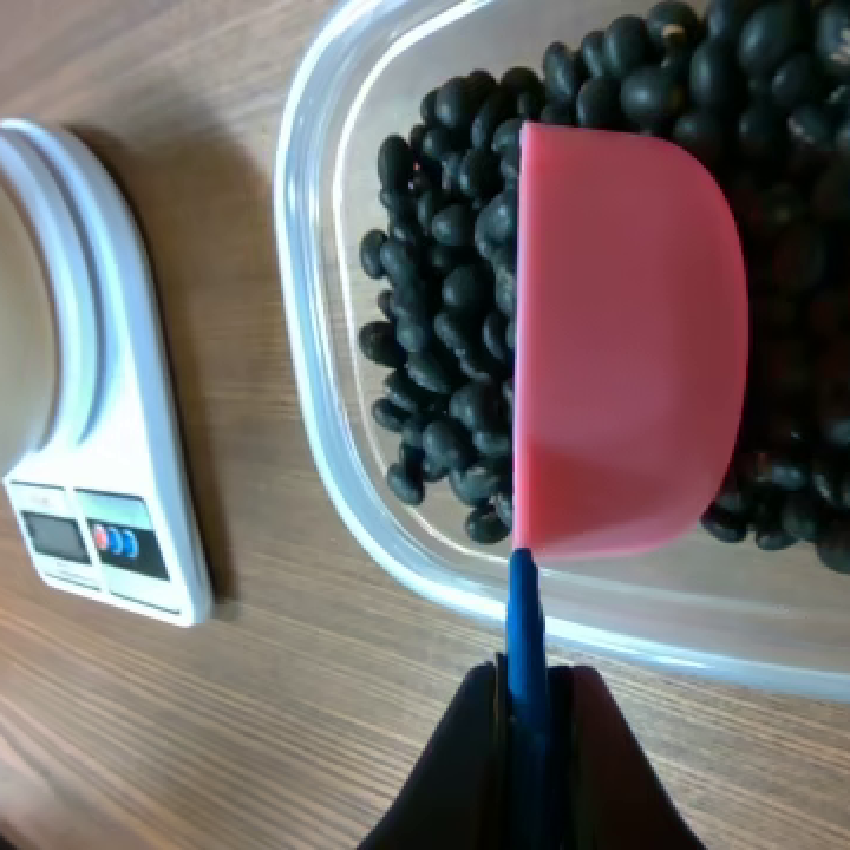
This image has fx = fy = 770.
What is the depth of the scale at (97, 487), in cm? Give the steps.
Real size ≈ 21.6 cm
Edges: (28, 121), (121, 608)
Size in pixels = √((121 − 28)² + (608 − 121)²) = 496 px
Distance = focal length × real size / size in pixels = 770 × 21.6 / 496 = 33.5 cm
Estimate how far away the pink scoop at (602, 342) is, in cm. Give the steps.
Real size ≈ 3.5 cm
Edges: (518, 340), (747, 346)
Size in pixels = √((747 − 518)² + (346 − 340)²) = 229 px
Distance = focal length × real size / size in pixels = 770 × 3.5 / 229 = 11.8 cm
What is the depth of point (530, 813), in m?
0.072
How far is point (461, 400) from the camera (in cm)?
14.5
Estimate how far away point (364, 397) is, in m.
0.161
